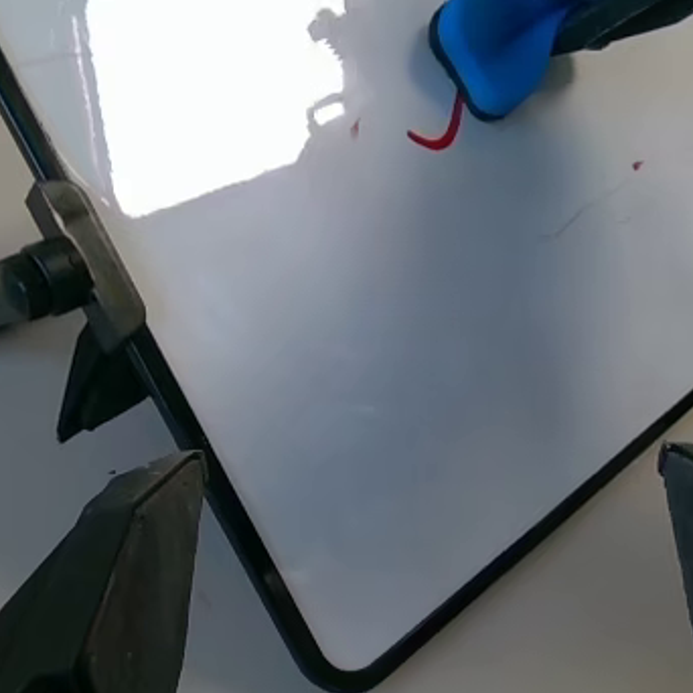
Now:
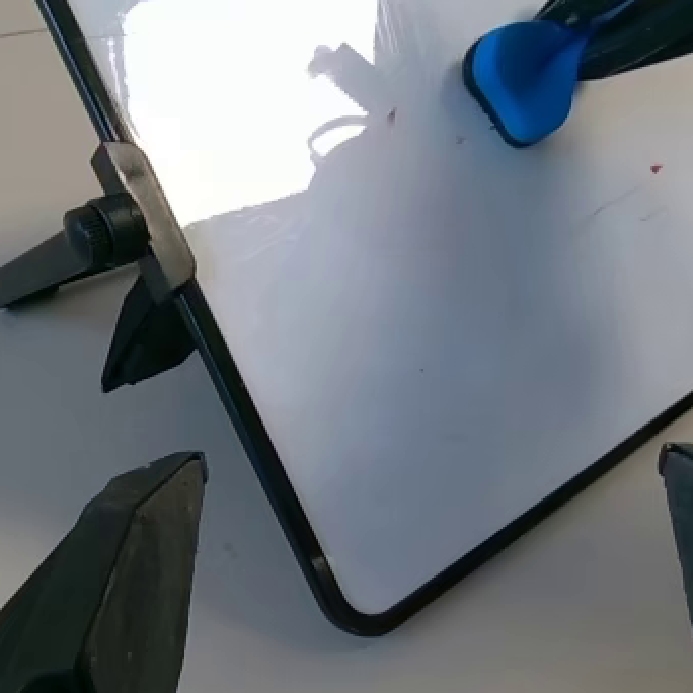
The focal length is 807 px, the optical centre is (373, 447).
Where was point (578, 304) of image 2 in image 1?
[561, 316]
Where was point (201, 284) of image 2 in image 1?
[152, 328]
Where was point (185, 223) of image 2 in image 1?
[131, 263]
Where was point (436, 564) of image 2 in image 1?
[422, 609]
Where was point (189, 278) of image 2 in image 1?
[139, 326]
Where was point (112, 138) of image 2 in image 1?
[46, 176]
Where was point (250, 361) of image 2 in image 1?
[210, 408]
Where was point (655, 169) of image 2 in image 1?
[637, 165]
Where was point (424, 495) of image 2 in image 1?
[406, 536]
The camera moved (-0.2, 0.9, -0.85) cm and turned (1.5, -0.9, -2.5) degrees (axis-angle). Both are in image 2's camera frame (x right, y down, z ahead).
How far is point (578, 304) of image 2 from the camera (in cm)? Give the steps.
Same point in image 1: (561, 316)
Lens distortion: small
With the camera's turn undone = (561, 316) rotated by (-1.5, 0.9, 2.5) degrees = (579, 346)
Parallax in y = 346 - 304 = 42 px
Pixels from centre = 346 - 447 = -101 px
Depth = (focal length * move down - pixels from centre * move ahead) / parallax = (807 * 0.9 - (-101) * (-0.85)) / 42 = (726.3 - 85.85) / 42 = 640.45 / 42 = 15.2 cm
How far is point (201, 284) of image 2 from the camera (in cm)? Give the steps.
Same point in image 1: (152, 328)
Lens distortion: small
With the camera's turn undone = (152, 328) rotated by (-1.5, 0.9, 2.5) degrees = (171, 341)
Parallax in y = 341 - 284 = 57 px
Pixels from centre = 341 - 447 = -106 px
Depth = (focal length * move down - pixels from centre * move ahead) / parallax = (807 * 0.9 - (-106) * (-0.85)) / 57 = (726.3 - 90.1) / 57 = 636.2 / 57 = 11.2 cm
